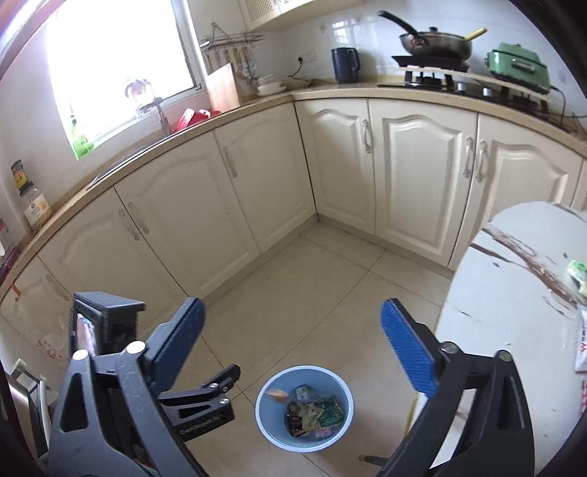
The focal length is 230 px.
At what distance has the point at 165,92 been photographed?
3.630ft

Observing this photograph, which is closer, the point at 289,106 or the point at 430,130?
the point at 430,130

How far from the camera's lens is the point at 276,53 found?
1321 millimetres

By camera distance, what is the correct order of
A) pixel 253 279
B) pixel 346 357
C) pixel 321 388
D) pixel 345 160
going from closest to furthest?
pixel 321 388, pixel 346 357, pixel 345 160, pixel 253 279

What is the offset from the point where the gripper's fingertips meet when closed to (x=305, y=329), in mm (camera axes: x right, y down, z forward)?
(67, 367, 804)

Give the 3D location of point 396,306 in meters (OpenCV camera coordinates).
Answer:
(0.051, 0.033, 0.097)

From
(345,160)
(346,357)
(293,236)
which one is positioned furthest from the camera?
(293,236)

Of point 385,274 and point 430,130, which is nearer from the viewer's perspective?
point 430,130

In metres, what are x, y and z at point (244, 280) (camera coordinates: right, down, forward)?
(-0.253, 0.243, 1.225)

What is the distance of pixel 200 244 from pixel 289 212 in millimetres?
529

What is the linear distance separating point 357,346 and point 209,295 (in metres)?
0.76

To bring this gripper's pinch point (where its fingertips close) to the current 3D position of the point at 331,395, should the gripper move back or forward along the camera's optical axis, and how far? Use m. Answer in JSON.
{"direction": "forward", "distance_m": 0.481}

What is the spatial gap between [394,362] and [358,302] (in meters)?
0.34

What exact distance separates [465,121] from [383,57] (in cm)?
83.9

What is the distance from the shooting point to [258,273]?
1251 mm

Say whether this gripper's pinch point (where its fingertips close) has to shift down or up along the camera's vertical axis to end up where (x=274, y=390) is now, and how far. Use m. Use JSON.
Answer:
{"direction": "down", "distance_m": 0.417}

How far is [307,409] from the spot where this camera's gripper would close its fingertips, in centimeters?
71.6

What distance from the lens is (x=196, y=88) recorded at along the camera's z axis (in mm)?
1200

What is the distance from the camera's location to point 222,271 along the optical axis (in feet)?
3.61

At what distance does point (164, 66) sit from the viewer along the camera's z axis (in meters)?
1.01

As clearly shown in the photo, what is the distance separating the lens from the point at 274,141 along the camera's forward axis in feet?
3.32

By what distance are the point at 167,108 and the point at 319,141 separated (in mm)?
891

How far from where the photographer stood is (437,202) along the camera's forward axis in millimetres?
729

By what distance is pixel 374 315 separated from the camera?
2.969ft

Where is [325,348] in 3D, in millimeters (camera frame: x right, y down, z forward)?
(144, 455, 844)

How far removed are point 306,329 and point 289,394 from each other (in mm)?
340

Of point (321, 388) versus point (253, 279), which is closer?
point (321, 388)
